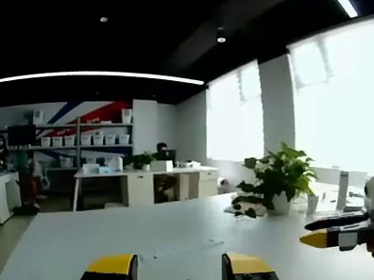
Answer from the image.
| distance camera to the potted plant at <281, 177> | 3 feet |
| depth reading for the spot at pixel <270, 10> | 7 feet |
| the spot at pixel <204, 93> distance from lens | 15 feet |
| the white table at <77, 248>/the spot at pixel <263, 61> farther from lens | The spot at pixel <263, 61> |
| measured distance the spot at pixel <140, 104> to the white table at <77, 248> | 15 feet |
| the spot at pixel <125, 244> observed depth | 2 feet |
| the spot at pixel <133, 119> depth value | 16 feet |
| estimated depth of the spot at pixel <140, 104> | 16 feet |
